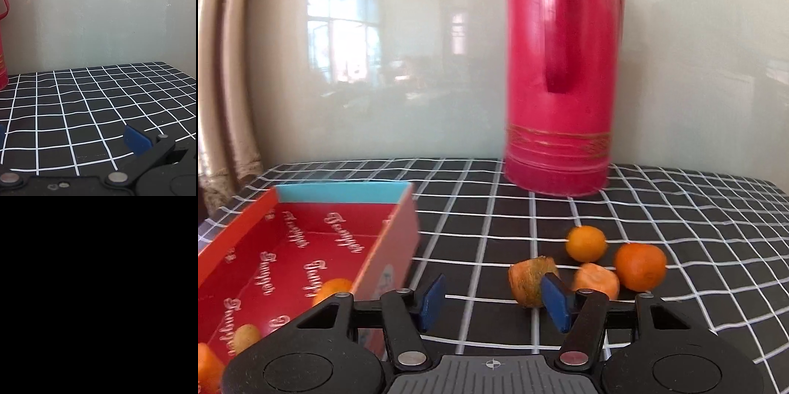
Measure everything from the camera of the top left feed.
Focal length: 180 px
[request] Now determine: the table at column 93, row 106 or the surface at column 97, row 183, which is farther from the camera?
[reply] table at column 93, row 106
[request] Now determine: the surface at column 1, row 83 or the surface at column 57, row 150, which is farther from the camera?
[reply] surface at column 1, row 83
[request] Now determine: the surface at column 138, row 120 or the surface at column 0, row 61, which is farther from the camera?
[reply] surface at column 0, row 61
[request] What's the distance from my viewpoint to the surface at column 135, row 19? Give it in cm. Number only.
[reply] 51.2
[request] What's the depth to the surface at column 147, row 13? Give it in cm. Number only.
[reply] 51.6
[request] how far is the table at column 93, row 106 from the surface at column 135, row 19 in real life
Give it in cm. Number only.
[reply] 33.2
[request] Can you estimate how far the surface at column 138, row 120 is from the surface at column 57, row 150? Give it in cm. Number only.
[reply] 13.8
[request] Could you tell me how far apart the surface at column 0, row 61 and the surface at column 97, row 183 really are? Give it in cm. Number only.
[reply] 38.4
